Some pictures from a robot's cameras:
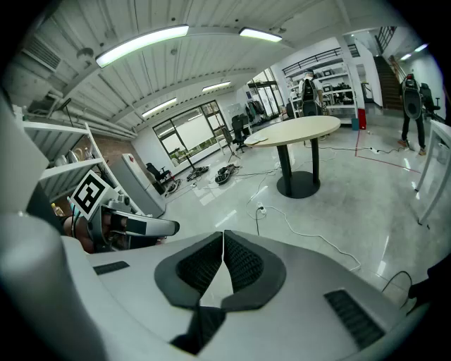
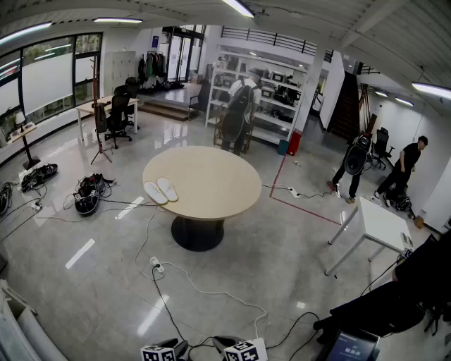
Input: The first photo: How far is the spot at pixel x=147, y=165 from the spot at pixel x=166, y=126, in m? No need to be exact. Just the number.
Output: 2.1
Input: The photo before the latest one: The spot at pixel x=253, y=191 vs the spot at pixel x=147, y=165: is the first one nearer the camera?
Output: Yes
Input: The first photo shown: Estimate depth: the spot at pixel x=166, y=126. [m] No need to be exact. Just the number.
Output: 4.4
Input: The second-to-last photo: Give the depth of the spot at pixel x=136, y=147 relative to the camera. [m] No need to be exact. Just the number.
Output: 3.9
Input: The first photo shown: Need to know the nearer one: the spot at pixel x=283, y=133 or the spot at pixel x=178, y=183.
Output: spot at pixel x=283, y=133
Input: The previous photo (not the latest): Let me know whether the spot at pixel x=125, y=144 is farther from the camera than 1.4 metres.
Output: Yes
